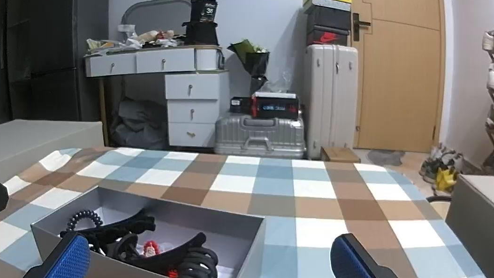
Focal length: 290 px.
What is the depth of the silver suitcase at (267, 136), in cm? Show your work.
True size ≈ 46.4 cm
Opposite edges: (215, 133), (304, 139)
Apparent size = √((304 − 215)² + (139 − 133)²) = 89 px
Depth = focal length × true size ÷ apparent size = 290 × 46.4 ÷ 89 = 151.2 cm
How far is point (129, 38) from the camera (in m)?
1.812
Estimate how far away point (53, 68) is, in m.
1.878
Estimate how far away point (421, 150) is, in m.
1.921
